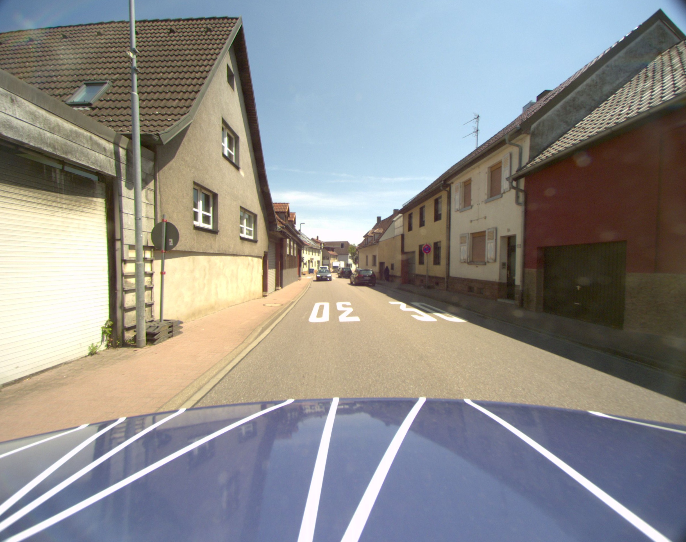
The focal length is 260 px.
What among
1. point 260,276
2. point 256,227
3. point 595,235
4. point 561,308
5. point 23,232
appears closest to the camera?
point 23,232

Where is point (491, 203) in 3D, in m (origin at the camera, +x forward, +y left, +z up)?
(10.92, -6.21, 2.82)

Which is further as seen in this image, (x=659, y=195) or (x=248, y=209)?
(x=248, y=209)

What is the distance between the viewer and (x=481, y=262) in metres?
12.0

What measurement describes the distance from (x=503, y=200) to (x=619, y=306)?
5.25m

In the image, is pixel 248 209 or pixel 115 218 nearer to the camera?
pixel 115 218

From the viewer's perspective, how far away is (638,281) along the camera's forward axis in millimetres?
5898

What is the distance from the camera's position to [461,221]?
13.4 meters

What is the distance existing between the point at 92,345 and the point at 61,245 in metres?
1.69

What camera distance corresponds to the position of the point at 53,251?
3.65m

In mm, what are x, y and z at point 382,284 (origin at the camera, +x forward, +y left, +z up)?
(23318, -3527, -1223)

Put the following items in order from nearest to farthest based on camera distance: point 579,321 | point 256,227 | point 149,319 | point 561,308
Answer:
point 149,319 → point 579,321 → point 561,308 → point 256,227

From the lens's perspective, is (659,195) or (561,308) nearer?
(659,195)

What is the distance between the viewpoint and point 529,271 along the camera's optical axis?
8.91 metres

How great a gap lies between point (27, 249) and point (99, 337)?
5.66ft

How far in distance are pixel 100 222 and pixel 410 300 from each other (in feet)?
38.7

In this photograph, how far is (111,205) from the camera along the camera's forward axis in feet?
14.2

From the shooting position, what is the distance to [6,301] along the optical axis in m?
3.14

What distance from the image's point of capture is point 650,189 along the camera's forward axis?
18.5 ft

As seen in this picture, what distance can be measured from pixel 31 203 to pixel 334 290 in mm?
15143

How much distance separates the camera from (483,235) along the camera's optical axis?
1178 cm

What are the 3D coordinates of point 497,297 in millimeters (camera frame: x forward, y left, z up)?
(10506, -6211, -1090)

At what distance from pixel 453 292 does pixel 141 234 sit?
540 inches
